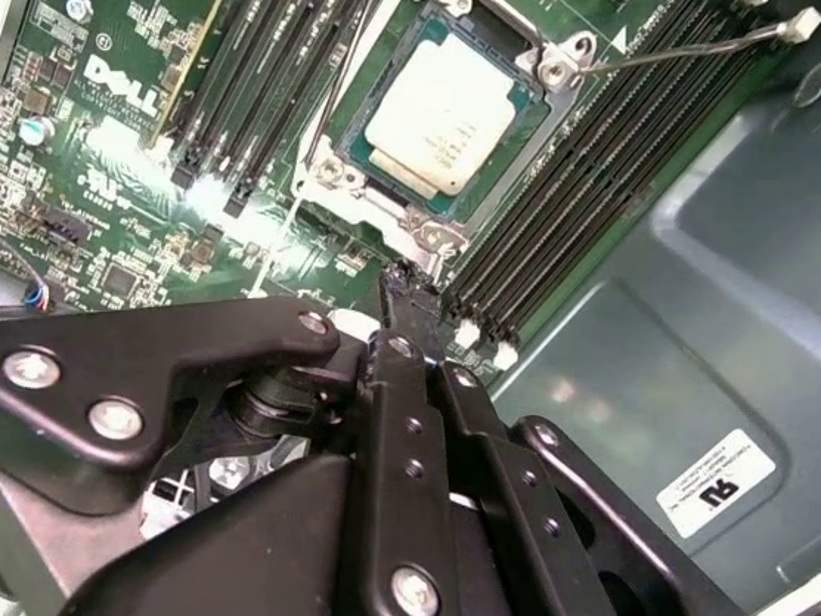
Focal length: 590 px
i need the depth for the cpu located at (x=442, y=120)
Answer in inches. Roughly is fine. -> 8 in.
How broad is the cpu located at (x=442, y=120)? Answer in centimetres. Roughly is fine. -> 4 cm.
